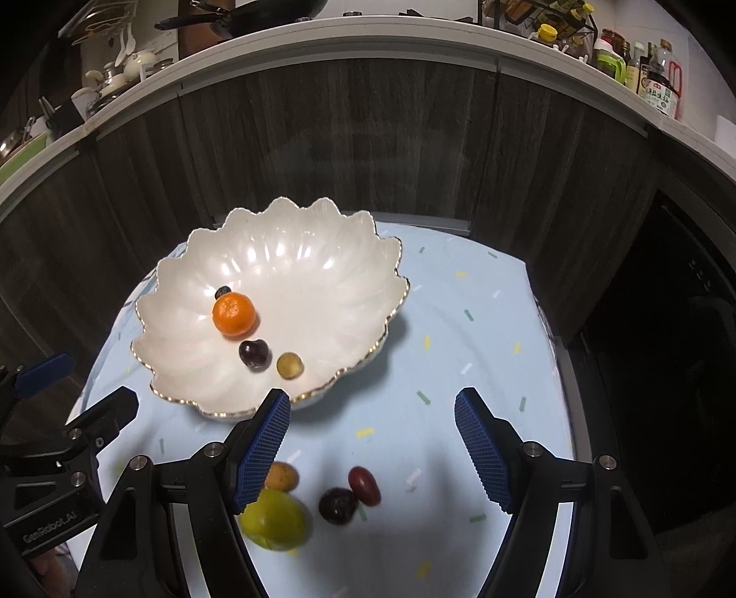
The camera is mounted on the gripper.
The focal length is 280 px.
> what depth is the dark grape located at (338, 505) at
~0.16 m
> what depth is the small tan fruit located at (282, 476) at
~0.18 m
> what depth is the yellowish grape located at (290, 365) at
~0.24 m
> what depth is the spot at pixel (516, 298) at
~0.30 m
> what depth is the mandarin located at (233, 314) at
~0.26 m
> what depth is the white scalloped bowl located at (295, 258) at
~0.34 m
